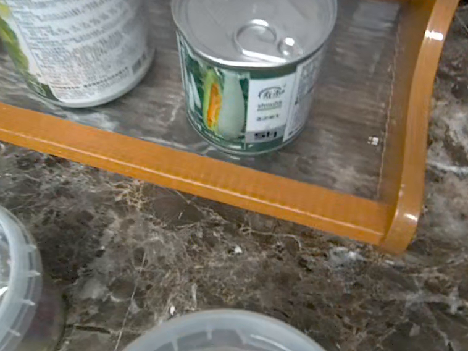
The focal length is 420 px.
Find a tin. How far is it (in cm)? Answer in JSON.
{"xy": [252, 0], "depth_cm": 19.2}
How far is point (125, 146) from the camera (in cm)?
22.4
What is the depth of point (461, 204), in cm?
23.2
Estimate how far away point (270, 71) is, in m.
0.18
